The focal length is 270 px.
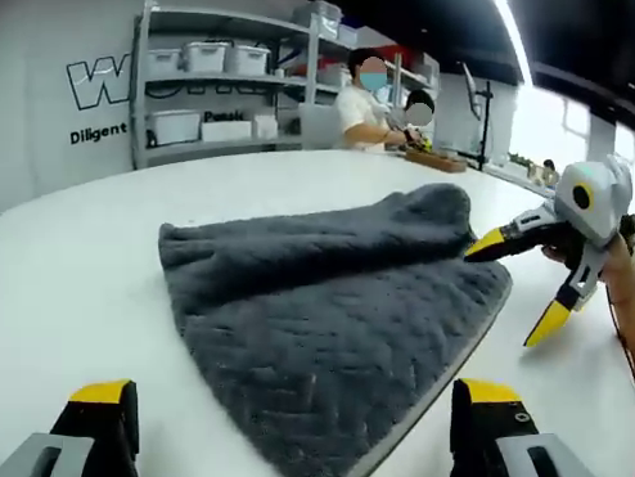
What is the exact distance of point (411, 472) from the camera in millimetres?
94

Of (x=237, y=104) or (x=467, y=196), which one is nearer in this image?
(x=467, y=196)

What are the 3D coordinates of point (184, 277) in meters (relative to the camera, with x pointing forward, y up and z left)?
(0.181, -0.027, 0.097)

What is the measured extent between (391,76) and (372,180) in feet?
11.003

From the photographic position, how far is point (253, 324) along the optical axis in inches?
6.59

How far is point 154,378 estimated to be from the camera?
12.7cm

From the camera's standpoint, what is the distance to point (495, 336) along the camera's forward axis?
0.193 m

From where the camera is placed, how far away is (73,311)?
158 mm

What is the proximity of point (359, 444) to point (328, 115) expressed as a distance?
170.6 cm

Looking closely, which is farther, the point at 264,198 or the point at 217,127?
the point at 217,127

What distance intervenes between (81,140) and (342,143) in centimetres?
205.4

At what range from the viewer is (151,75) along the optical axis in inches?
56.76

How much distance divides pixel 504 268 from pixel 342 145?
122.6cm

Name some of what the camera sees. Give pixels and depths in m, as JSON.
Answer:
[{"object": "grey towel", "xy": [327, 329], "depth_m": 0.171}]

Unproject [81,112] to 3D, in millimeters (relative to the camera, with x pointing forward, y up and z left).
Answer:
(1408, 1106, 1854)

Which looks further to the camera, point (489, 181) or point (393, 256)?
point (489, 181)

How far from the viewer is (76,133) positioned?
1.435 m

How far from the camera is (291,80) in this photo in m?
2.054
